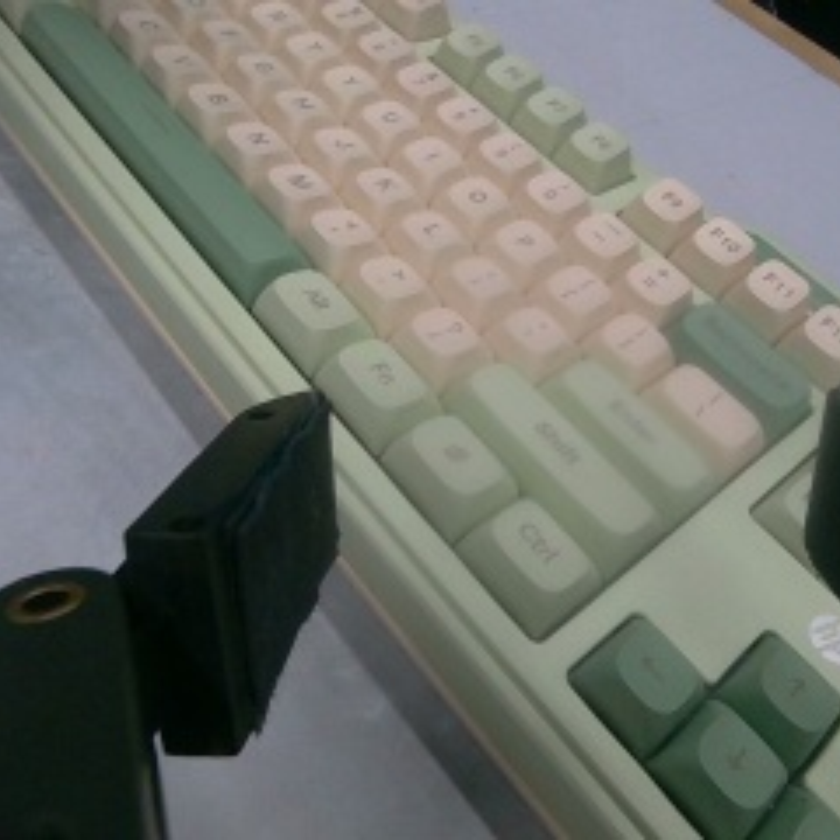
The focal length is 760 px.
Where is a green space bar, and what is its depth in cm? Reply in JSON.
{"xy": [250, 250], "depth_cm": 16.6}
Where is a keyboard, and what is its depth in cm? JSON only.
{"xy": [393, 236], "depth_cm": 18.5}
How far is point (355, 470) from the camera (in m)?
0.15
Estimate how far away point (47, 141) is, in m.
0.19
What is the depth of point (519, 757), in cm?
13.0
